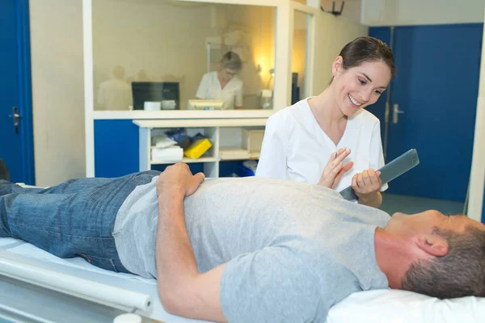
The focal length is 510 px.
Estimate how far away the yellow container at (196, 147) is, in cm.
382.0
